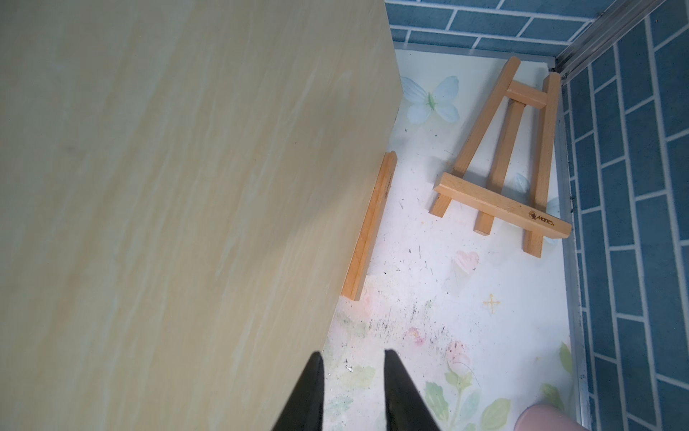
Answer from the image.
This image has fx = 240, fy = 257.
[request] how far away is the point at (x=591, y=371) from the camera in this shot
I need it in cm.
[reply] 39.2cm from the camera.
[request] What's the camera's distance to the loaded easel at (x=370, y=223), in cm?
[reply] Roughly 32.1cm from the viewpoint.
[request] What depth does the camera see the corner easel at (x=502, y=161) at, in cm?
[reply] 39.0cm from the camera.
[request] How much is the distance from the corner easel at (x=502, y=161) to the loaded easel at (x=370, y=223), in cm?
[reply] Straight line: 24.9cm.
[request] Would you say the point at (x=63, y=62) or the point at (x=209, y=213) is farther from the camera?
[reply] The farther one is the point at (x=209, y=213).
